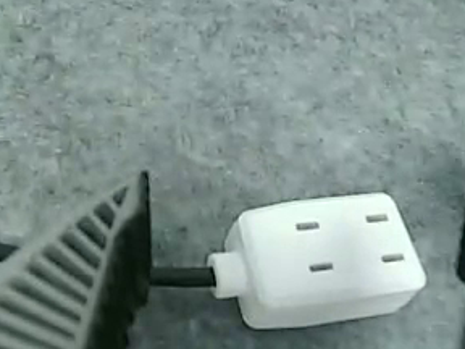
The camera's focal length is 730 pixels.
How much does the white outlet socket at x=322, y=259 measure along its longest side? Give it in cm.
5.5 centimetres.
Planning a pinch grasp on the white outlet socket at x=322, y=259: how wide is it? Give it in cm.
3.2 centimetres.
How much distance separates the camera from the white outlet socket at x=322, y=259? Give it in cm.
19.1 centimetres.
